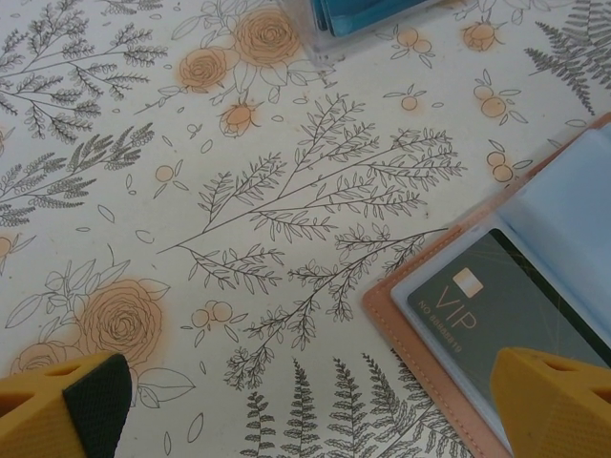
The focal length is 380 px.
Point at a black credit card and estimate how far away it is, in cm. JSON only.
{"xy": [489, 302], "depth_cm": 15.9}
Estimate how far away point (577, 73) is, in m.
0.196
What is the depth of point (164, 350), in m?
0.170
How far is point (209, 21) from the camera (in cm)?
21.8
